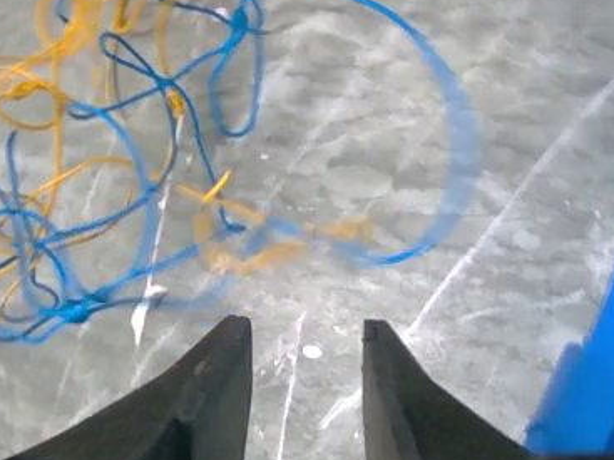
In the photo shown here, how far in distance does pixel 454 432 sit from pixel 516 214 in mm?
184

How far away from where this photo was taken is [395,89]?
0.887 feet

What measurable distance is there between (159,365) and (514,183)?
180 millimetres

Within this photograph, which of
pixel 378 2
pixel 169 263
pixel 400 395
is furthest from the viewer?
pixel 169 263

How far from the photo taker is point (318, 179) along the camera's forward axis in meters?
0.289

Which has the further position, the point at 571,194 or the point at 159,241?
the point at 159,241

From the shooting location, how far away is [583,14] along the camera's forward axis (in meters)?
0.239

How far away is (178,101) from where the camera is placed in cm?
31.3

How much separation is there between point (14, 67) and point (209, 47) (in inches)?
4.35

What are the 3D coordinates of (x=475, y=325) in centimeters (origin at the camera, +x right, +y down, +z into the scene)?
(6.3, 3.5, 26.8)

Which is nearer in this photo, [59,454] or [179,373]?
[59,454]

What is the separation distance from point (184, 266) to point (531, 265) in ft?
0.488

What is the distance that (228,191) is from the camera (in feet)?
1.008

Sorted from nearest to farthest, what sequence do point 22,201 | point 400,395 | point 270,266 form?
point 400,395 < point 270,266 < point 22,201

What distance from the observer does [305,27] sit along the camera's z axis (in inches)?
11.16

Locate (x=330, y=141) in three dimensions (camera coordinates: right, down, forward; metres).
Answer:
(0.009, -0.035, 0.284)

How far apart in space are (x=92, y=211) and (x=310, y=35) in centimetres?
13.4

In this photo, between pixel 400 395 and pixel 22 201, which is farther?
pixel 22 201

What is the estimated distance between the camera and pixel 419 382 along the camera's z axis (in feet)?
0.339

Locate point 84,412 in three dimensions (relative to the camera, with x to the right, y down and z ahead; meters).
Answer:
(-0.109, 0.090, 0.359)

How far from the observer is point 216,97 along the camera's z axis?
0.999ft

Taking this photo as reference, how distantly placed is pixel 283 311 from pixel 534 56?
14.0 cm

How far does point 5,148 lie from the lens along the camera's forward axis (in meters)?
0.360
